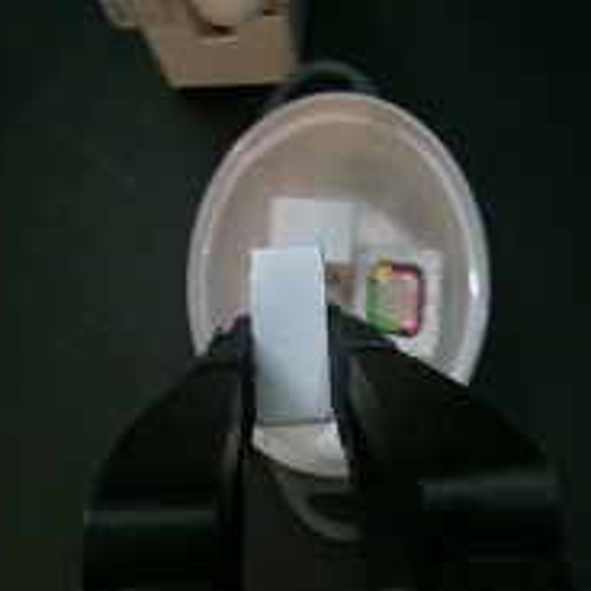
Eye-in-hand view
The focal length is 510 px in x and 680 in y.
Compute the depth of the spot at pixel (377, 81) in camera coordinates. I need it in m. The depth is 0.327 meters.
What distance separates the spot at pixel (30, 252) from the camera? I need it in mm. Looks like 337 millimeters.
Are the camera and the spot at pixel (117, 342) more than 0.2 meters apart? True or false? true
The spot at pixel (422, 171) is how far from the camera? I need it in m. I'd estimate 0.254 meters.
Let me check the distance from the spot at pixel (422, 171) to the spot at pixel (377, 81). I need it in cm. I get 9.4 centimeters.
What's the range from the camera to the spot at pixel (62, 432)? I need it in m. Depth: 0.310 meters.
